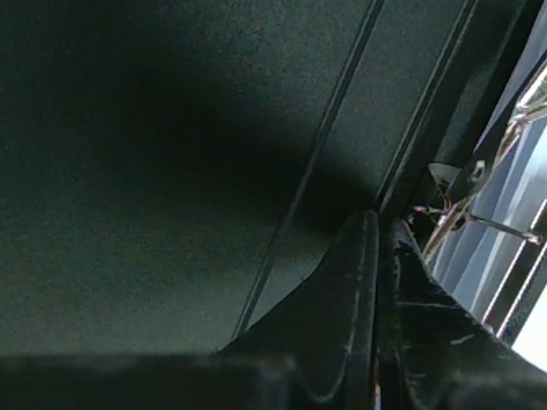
The camera sees the spot at pixel [270, 296] at a depth of 6.1 inches.
The camera sees the spot at pixel [283, 232] at a depth of 5.8 inches.
The camera sees the spot at pixel [193, 293] at a depth of 5.8 inches.
The camera sees the spot at pixel [526, 265] at a depth of 6.1 inches.
The camera sees the spot at pixel [422, 152] at a depth of 5.9 inches.
